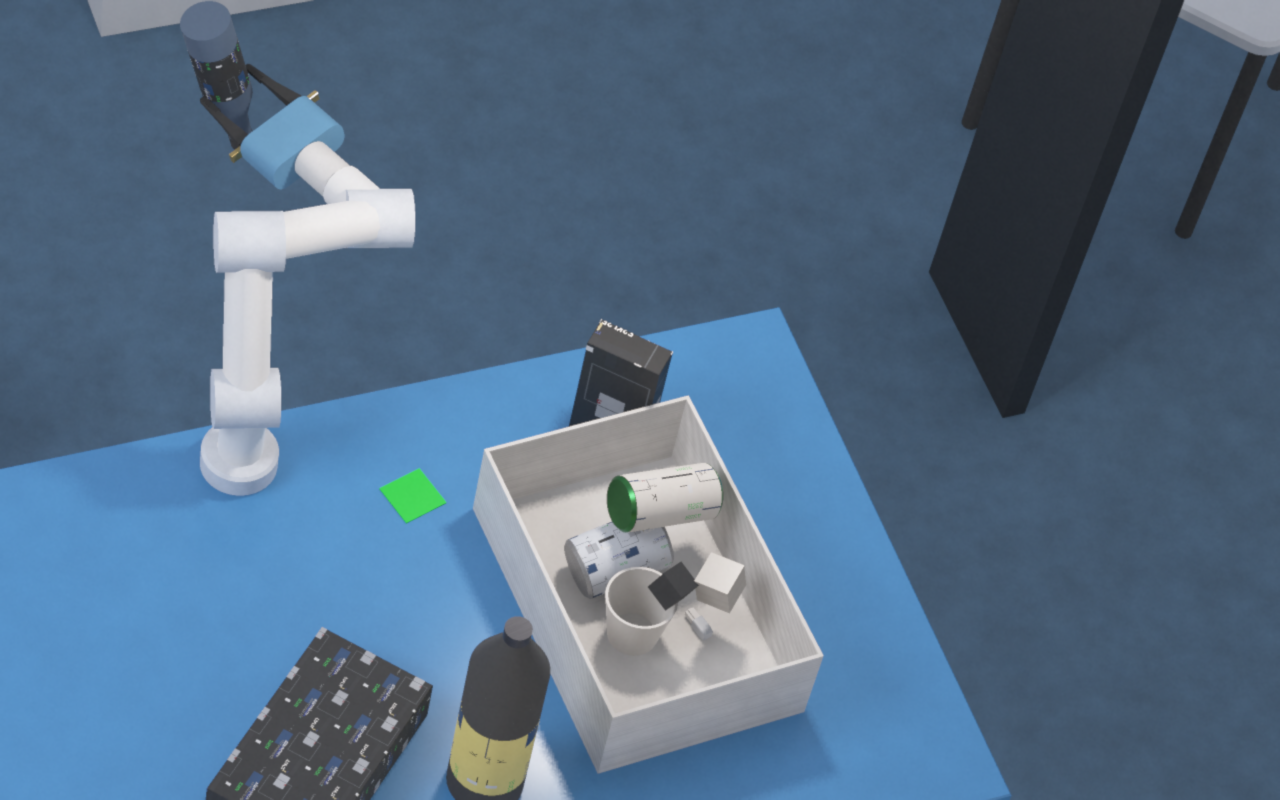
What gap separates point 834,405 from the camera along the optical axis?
554.3 centimetres

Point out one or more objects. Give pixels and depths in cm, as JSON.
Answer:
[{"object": "can", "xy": [614, 555], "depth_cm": 427.4}, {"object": "block", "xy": [720, 582], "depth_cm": 422.2}]

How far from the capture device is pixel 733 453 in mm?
4483

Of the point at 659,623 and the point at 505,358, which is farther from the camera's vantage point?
the point at 505,358

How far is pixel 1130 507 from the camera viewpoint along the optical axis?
5.511 m

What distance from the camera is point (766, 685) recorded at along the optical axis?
13.724 feet

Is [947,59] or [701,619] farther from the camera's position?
[947,59]

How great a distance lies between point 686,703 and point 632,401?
411 millimetres

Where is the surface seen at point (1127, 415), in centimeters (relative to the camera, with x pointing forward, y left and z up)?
(561.4, -73.5, -2.3)

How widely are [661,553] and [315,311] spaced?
4.432ft

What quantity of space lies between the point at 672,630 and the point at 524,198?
1.510 metres

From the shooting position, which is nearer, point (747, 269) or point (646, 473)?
point (646, 473)

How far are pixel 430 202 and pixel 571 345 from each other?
13.08 inches

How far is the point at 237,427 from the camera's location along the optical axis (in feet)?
13.942

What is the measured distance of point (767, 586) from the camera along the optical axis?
427.6 centimetres

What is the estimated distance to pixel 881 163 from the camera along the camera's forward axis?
5843 mm

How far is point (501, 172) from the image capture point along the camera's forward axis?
571.7 cm

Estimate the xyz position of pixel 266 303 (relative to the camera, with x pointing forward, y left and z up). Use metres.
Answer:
(4.192, 0.421, 0.109)
